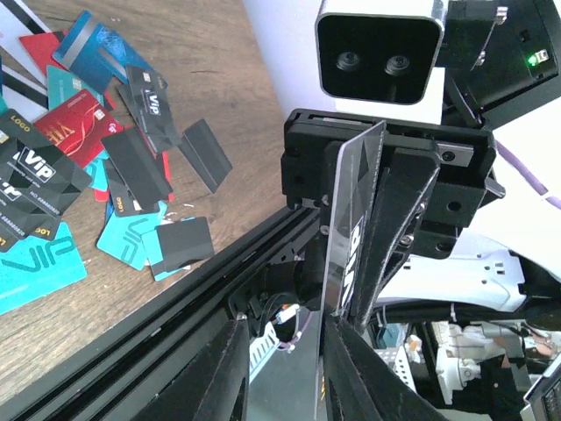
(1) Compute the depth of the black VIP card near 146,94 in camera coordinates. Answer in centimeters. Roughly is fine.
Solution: About 42 cm
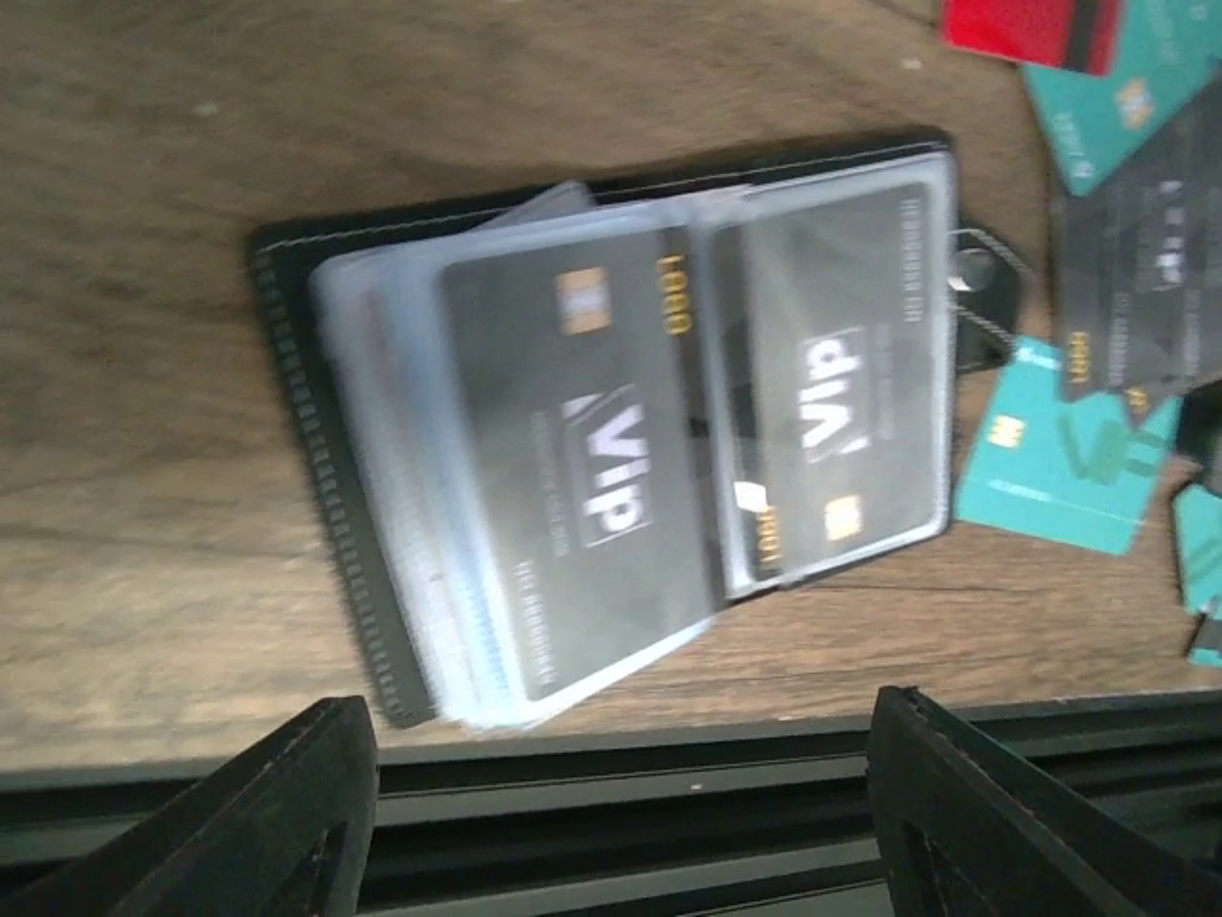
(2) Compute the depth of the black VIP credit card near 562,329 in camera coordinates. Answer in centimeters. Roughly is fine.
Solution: About 14 cm
